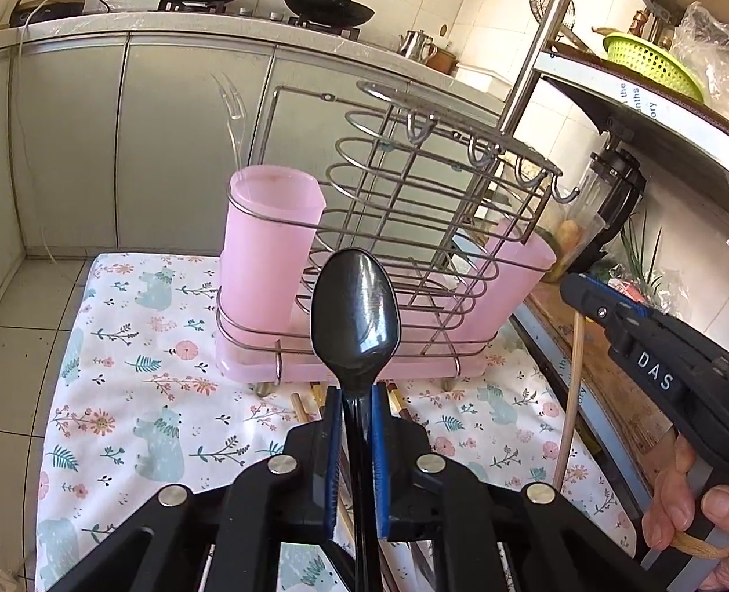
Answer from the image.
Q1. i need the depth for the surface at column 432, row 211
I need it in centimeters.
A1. 124.0

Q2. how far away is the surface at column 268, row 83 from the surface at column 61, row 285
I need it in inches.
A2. 33.5

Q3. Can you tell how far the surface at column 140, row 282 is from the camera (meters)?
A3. 0.313

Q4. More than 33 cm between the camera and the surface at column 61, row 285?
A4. yes

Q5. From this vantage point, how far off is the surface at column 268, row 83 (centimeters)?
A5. 79.1

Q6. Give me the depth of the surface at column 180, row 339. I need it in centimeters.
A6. 29.0

